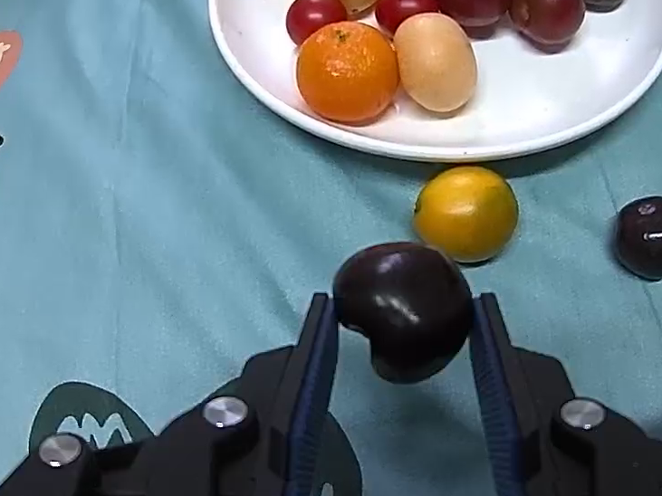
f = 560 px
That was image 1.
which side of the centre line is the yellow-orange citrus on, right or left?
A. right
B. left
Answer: A. right
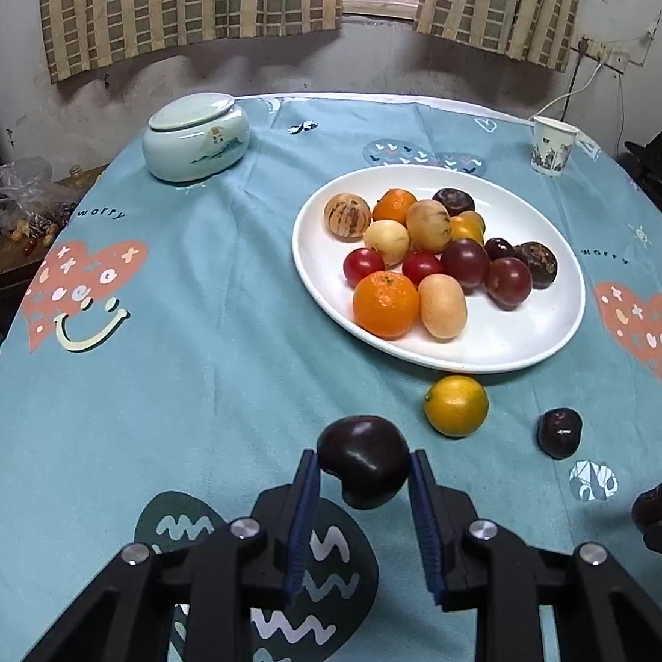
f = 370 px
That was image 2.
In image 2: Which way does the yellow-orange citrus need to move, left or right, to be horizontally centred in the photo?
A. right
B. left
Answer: B. left
